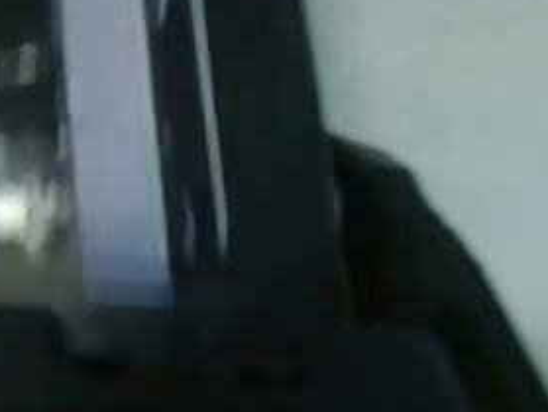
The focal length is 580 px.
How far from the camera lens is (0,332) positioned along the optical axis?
0.165 feet

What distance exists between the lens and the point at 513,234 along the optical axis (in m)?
0.118

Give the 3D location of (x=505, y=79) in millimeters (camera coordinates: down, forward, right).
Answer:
(-24, 121, 42)

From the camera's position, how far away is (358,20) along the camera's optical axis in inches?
4.58

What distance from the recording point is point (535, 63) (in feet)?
0.405

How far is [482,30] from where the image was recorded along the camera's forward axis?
0.122 m

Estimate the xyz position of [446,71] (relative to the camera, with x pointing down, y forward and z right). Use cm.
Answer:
(-2.5, 11.9, 3.1)

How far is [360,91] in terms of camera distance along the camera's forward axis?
0.375ft

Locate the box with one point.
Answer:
(138, 32)

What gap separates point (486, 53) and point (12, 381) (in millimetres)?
106

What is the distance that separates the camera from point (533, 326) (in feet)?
0.381

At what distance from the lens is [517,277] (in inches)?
4.59
